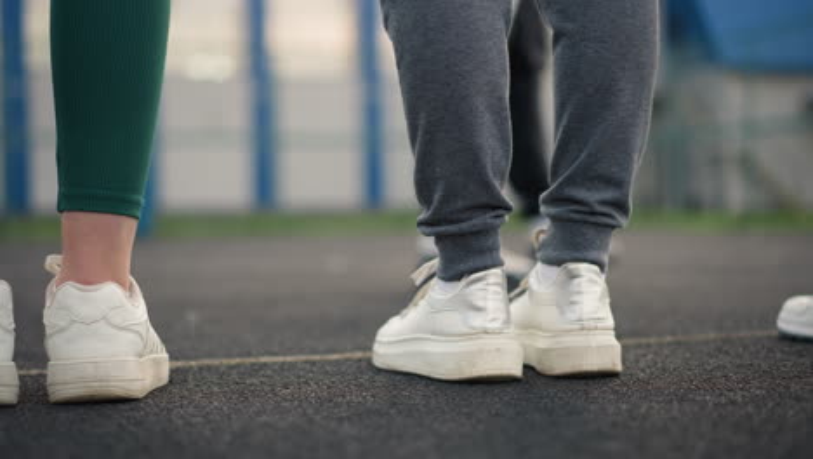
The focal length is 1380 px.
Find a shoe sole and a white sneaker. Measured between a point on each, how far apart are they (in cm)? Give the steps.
Shoe sole: at (452, 357), depth ≈ 126.2 cm
White sneaker: at (452, 331), depth ≈ 127.0 cm
Difference across the image ≈ 2.3 cm
Depth difference = 127.0 - 126.2 = 0.8 cm
Straight-line distance = √(difference across the image² + depth difference²) = √(2.3² + 0.8²) = 2.4 cm
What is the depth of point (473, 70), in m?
1.222
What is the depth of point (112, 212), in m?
1.217
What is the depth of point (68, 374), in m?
1.196
